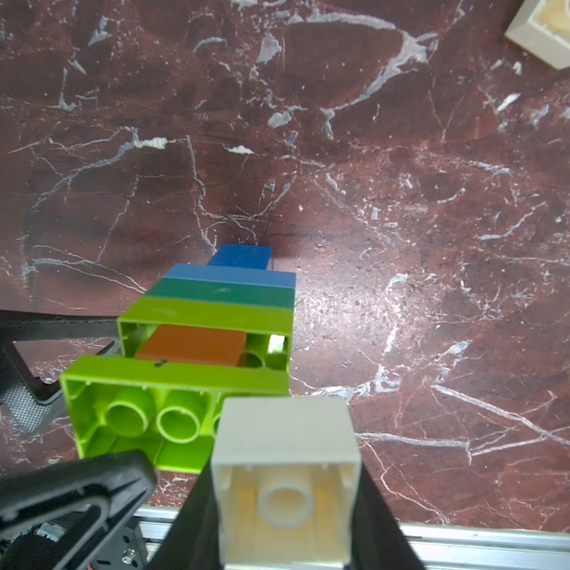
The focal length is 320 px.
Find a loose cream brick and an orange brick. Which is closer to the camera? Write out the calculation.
Loose cream brick: at (564, 29), depth ≈ 13.6 cm
Orange brick: at (192, 348), depth ≈ 10.4 cm
Depths: 10.4 < 13.6
Closer to the camera: orange brick
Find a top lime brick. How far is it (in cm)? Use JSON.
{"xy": [150, 409], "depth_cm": 9.8}
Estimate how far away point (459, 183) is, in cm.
18.1
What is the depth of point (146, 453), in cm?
10.1
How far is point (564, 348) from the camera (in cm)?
21.0
